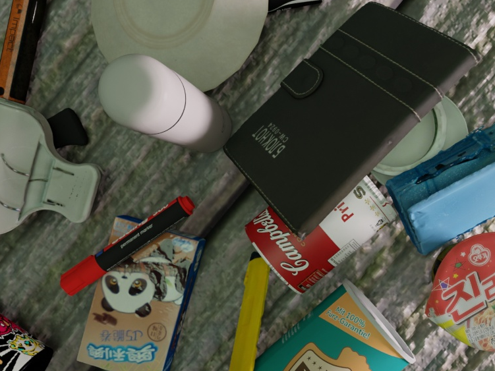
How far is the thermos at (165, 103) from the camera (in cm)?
50.0
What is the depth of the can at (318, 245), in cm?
56.9
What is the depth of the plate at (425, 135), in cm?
59.3
